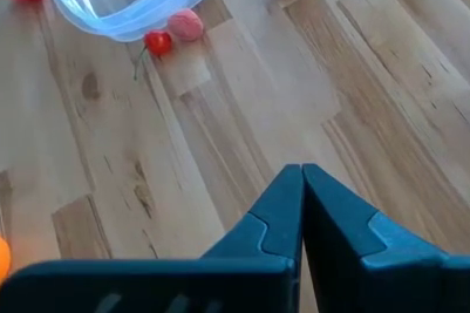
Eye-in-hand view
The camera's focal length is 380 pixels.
### Would a rightward sideways sweep of the gripper, in the camera's view, be the direction that could clip the red round fruit at pixel <158, 41>? Answer in JSON.
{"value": "no"}

### If someone accidentally deleted half the image and the red round fruit at pixel <158, 41> survived, which half went, right or left? Answer in JSON.
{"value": "right"}

